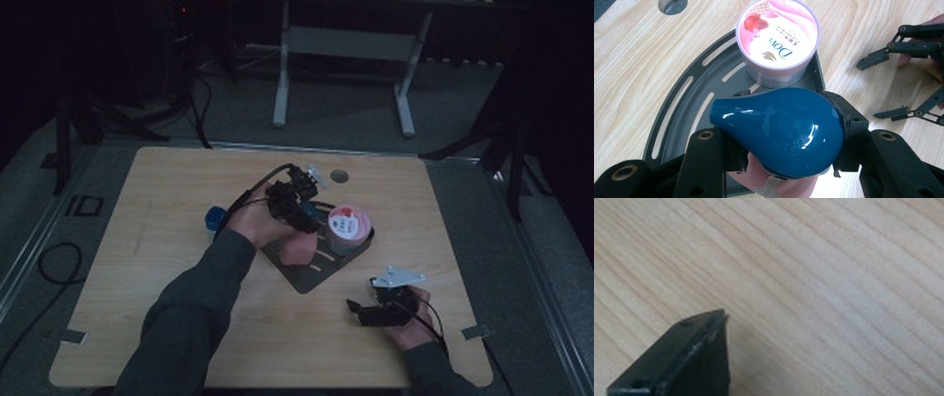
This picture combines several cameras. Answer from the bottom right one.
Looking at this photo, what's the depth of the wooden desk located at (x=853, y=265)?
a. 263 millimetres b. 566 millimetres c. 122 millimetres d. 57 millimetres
c
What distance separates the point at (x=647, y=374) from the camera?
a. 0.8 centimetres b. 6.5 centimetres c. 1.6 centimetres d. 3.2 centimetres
b
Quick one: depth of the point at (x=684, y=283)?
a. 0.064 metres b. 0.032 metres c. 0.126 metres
c
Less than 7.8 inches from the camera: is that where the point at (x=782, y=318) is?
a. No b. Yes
b
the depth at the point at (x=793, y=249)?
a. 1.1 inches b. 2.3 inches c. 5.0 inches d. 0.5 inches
c
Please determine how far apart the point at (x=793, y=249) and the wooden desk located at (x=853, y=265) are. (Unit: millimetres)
20 millimetres
